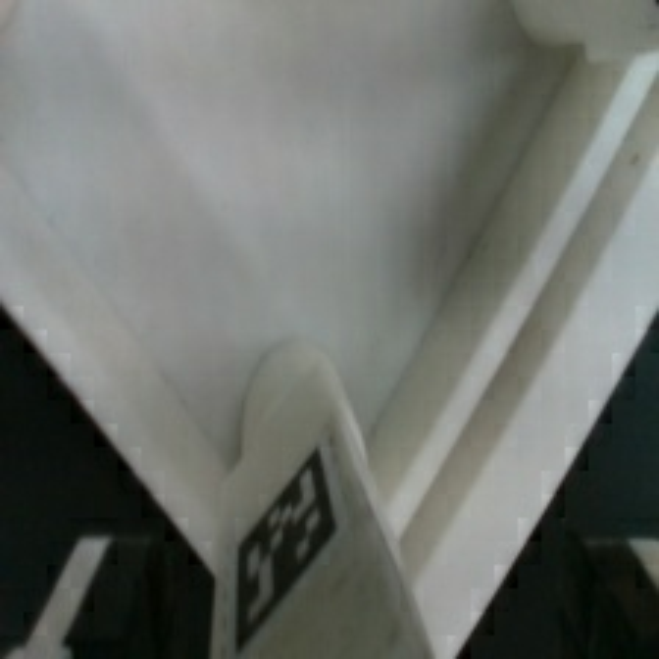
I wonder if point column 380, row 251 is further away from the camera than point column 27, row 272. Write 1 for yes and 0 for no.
1

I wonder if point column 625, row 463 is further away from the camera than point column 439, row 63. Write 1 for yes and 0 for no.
1

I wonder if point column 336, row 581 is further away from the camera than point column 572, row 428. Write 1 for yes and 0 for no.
0

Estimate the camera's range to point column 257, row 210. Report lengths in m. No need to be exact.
Approx. 0.14 m

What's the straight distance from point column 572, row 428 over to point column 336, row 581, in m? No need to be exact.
Approx. 0.09 m

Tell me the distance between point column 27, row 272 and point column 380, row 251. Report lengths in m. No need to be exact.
Approx. 0.09 m

